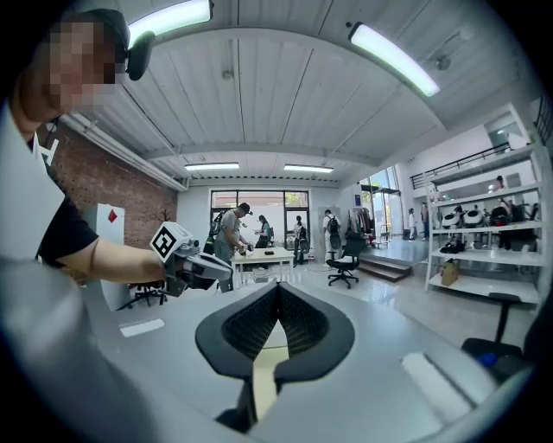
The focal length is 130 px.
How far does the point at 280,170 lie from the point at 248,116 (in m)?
2.124

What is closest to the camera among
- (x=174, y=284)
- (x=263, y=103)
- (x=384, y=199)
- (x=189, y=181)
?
(x=174, y=284)

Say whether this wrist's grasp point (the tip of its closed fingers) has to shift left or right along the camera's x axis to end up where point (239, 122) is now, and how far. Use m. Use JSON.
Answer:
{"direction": "left", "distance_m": 0.618}

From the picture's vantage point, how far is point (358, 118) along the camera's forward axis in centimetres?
164.2

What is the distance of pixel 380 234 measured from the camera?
4421 millimetres

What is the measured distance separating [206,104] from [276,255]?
253.0 centimetres

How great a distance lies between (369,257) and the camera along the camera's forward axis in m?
3.230

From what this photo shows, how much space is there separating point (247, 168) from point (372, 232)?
5.102 meters

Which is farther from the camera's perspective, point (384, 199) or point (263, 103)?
point (384, 199)

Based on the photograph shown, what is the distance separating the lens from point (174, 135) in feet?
5.843

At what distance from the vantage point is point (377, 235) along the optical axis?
4.491m

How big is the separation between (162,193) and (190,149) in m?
1.919

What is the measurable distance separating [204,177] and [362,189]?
19.053 feet

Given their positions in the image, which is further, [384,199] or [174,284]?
[384,199]

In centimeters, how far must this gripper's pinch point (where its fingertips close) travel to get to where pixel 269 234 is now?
362.1

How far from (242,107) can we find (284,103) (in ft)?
1.987

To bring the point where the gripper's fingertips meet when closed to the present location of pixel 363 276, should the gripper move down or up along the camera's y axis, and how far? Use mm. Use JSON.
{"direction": "down", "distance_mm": 1288}

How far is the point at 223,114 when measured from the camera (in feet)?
5.227

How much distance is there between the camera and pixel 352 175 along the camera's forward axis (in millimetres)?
3875

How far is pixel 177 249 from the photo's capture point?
0.798 feet

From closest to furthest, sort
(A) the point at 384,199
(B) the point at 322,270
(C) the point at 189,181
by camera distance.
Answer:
(B) the point at 322,270 → (C) the point at 189,181 → (A) the point at 384,199

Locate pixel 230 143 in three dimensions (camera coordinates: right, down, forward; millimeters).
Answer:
(-942, -1468, 2285)

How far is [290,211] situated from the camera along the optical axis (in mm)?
4696

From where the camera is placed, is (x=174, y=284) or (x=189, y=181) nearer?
(x=174, y=284)

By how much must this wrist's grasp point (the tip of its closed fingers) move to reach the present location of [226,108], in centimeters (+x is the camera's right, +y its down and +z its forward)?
(-73.3, -162.7, 138.2)

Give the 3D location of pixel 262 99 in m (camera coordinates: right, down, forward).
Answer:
(-0.215, -1.600, 1.398)

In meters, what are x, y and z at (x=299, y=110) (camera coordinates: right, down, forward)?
(0.313, -1.595, 1.608)
